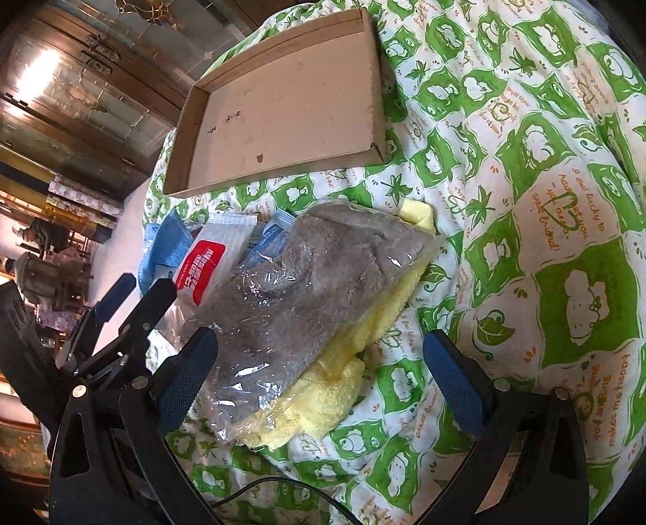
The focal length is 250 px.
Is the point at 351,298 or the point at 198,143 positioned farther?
the point at 198,143

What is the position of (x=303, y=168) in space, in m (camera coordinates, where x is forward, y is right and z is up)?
(0.212, -0.017, 0.083)

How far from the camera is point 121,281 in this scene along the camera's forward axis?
0.580ft

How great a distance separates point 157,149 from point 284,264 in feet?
5.943

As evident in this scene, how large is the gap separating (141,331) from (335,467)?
0.612ft

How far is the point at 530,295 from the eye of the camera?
74mm

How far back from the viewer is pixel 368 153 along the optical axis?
17.4 cm

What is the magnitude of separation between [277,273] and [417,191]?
123mm

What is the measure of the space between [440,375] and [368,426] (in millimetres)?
105

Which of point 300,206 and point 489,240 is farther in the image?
point 300,206

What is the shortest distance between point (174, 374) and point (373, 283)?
0.115 metres

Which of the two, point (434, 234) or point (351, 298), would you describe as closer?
point (351, 298)

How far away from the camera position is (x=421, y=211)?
17.4 cm

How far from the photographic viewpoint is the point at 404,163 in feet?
0.629

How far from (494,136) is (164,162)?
448mm

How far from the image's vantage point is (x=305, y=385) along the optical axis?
140 millimetres

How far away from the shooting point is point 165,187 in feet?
0.976

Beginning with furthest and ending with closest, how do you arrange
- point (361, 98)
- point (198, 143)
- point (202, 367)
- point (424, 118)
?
point (198, 143) → point (361, 98) → point (424, 118) → point (202, 367)

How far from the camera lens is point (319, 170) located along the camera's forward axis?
21.7 centimetres

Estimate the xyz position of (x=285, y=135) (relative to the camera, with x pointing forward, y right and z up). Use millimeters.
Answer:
(241, -39, 134)

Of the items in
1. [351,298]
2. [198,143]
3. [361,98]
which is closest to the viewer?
[351,298]

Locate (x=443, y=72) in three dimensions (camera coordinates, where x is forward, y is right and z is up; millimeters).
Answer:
(139, 96, 151)

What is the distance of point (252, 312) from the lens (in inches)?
6.35
